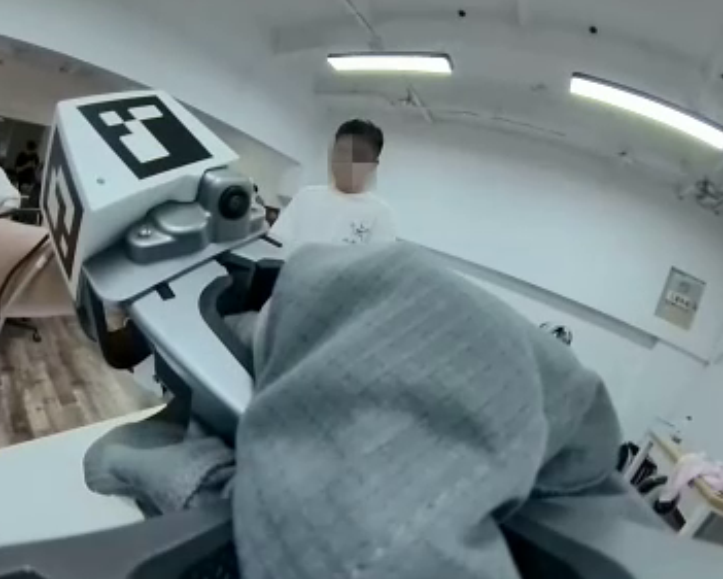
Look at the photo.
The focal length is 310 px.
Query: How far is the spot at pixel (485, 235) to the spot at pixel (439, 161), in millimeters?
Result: approx. 1128 millimeters
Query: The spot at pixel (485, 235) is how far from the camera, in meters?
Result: approx. 3.555 meters
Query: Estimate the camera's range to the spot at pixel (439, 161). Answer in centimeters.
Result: approx. 382.5 centimeters
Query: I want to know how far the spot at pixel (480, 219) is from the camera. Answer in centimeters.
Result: approx. 358.2 centimeters
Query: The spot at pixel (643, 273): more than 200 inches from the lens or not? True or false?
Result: false
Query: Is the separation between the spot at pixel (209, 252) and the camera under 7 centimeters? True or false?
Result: false
